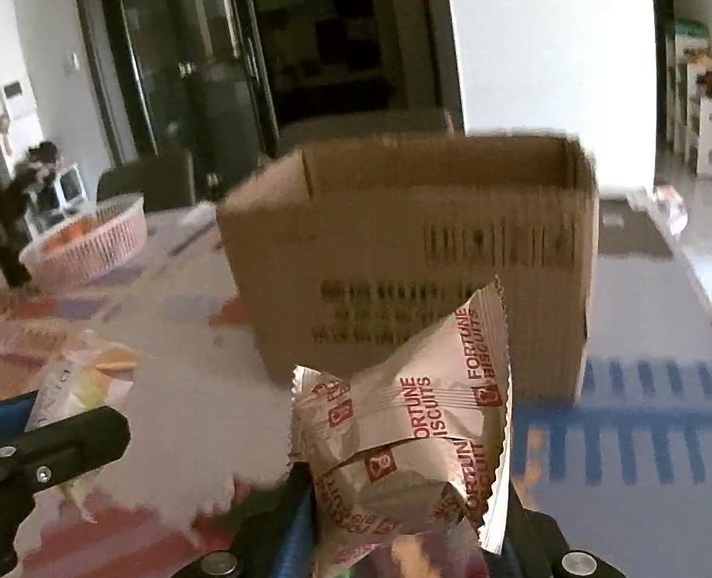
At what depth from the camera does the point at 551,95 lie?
4.132 feet

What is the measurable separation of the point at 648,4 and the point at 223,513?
1.520 metres

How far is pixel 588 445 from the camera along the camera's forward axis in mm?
259

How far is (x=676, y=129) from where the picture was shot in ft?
10.398

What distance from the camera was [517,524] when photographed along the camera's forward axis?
3.15 inches

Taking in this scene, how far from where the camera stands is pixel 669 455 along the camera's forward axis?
0.766ft

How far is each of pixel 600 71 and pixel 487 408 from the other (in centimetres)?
143.4

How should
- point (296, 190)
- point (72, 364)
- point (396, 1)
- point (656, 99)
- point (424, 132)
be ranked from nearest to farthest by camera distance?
point (72, 364) → point (296, 190) → point (424, 132) → point (656, 99) → point (396, 1)

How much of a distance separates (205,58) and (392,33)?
74.9 cm

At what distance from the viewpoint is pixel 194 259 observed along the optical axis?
2.180 ft

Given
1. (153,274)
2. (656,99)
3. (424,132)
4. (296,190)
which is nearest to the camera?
(296,190)

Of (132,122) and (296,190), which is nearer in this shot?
(296,190)

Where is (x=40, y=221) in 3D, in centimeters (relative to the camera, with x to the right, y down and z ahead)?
(-164.5, -39.9, 207.3)

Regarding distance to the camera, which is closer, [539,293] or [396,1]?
[539,293]

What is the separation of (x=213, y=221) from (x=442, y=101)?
2.995 ft

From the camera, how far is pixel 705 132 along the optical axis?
2.607 m

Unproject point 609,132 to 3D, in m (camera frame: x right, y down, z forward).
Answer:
(0.751, -0.497, 1.244)

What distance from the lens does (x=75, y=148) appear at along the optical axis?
6.605 ft

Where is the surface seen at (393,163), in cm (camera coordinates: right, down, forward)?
(3.0, -10.6, 39.2)

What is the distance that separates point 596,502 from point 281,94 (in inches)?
73.10

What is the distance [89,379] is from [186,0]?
2.001 metres

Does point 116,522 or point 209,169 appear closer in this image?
point 116,522

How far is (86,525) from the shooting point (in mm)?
270
